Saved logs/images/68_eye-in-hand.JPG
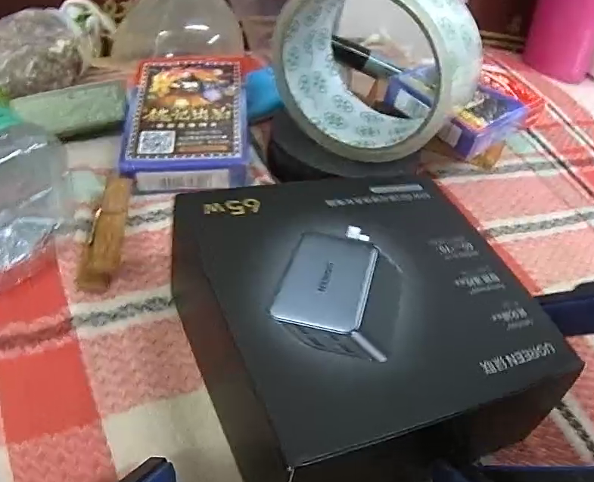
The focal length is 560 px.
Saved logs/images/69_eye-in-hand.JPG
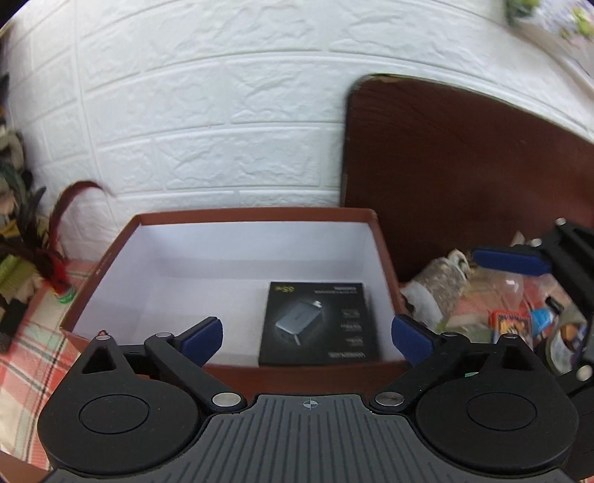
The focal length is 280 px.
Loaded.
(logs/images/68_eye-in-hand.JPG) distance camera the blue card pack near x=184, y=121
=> 26.9 centimeters
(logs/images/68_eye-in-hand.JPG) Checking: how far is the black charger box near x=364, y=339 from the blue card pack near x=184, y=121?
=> 16.7 centimeters
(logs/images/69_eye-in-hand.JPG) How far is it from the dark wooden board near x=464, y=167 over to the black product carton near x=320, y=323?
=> 22.9 centimeters
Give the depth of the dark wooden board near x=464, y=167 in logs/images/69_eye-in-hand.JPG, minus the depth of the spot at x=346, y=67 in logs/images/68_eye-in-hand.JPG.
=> -8.1 centimeters
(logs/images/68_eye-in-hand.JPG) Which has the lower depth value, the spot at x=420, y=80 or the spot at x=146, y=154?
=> the spot at x=146, y=154
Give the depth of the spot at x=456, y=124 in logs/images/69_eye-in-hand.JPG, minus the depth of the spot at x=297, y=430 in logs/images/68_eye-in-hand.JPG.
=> 11.1 centimeters
